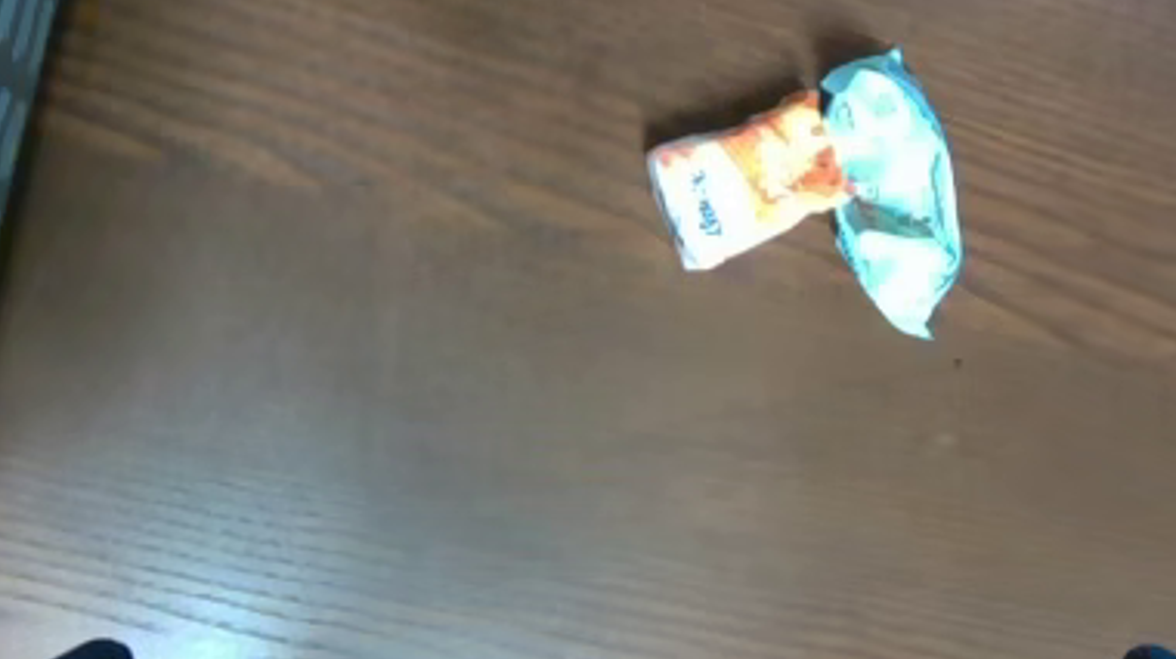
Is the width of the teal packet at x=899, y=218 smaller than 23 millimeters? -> no
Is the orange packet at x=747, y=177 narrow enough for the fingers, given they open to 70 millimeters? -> yes
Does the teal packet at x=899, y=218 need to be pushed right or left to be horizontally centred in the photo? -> left
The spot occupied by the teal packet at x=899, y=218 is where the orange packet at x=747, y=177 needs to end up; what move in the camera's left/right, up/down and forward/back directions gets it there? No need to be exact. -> 64 millimeters right, 14 millimeters down, 15 millimeters forward
